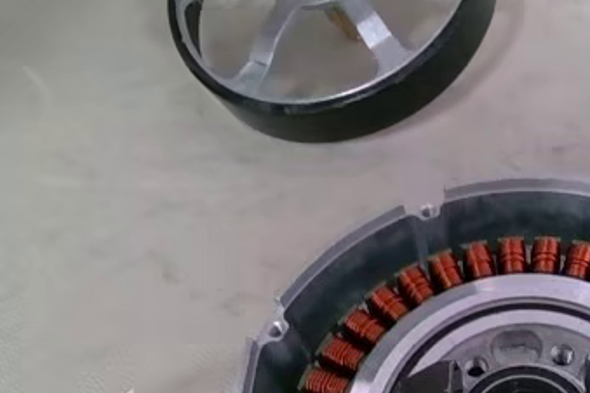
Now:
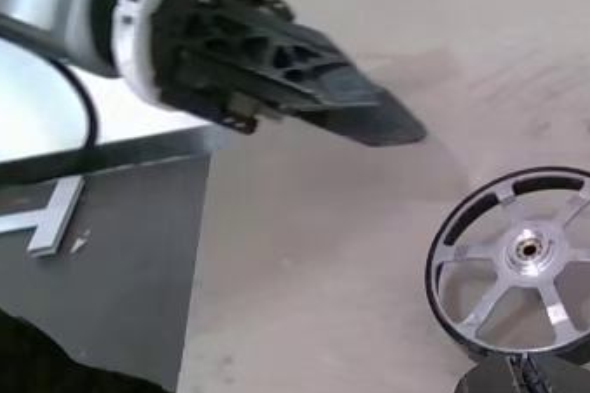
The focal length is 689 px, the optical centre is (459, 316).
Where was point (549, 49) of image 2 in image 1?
out of view
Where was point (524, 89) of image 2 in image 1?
out of view
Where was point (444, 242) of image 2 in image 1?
out of view
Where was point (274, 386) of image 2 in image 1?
out of view
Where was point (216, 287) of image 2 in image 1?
out of view
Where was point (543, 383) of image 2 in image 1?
on the gripper
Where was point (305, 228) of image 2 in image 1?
out of view
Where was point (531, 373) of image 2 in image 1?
on the gripper
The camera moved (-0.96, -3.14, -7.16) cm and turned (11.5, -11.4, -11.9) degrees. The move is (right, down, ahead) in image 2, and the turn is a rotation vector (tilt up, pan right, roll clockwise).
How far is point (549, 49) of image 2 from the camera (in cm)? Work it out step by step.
Match in image 1: out of view, so can't triangulate
Depth ≈ 39.0 cm
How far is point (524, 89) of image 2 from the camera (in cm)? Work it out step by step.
Match in image 1: out of view, so can't triangulate
Depth ≈ 36.4 cm
